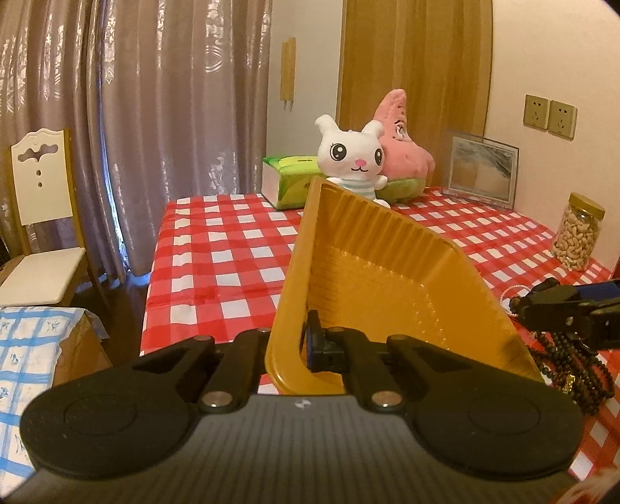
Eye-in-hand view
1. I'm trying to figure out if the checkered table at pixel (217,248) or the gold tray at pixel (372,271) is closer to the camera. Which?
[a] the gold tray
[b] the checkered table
a
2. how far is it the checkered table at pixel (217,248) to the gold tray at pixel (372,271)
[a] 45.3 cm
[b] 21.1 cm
b
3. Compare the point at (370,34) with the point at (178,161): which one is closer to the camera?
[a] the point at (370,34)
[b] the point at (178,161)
a
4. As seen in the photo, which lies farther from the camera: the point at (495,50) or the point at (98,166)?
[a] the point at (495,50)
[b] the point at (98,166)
b
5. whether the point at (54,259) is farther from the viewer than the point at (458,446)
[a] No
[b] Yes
b
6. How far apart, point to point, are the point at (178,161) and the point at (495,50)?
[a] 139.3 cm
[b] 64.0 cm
a
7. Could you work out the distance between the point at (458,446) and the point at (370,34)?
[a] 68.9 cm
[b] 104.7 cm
a
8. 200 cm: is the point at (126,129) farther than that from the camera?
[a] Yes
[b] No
b
